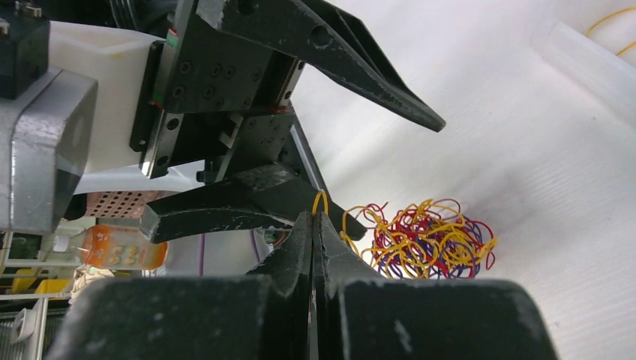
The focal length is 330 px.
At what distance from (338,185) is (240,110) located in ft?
0.917

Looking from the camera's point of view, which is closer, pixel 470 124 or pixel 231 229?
pixel 231 229

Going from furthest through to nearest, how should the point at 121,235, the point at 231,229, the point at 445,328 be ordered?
1. the point at 121,235
2. the point at 231,229
3. the point at 445,328

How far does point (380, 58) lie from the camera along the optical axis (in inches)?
6.87

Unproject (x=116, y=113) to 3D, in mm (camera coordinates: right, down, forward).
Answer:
(-78, -26, 126)

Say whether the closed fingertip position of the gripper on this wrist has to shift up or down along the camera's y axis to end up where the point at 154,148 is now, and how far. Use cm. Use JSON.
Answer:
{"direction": "up", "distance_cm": 3.1}

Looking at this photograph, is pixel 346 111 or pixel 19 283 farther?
pixel 19 283

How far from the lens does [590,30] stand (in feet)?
0.904

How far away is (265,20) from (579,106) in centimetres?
29.2

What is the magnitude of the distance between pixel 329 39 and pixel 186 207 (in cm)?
10.0

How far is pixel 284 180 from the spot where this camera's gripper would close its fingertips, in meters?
0.066

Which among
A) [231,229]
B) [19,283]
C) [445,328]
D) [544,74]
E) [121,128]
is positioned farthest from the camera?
[19,283]

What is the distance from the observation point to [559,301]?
0.257 metres

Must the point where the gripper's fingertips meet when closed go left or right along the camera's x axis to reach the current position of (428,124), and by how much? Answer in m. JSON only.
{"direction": "right", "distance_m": 0.056}

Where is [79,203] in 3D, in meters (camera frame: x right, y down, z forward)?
(-0.523, 0.050, 0.710)

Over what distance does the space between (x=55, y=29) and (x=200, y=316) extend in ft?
0.375

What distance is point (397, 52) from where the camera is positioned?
418 millimetres

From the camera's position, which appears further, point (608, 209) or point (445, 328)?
point (608, 209)

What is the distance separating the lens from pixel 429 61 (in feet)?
1.261

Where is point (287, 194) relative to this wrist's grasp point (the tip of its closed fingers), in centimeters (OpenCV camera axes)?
(-1.6, -0.9, 4.9)

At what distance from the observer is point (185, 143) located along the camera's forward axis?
0.166m

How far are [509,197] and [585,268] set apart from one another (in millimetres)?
77

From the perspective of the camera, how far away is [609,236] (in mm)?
246

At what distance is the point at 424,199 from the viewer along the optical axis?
35.2 cm

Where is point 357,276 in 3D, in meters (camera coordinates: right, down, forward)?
(0.010, 0.023, 0.078)

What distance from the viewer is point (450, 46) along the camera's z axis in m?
0.369

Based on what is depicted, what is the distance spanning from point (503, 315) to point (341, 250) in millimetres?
66
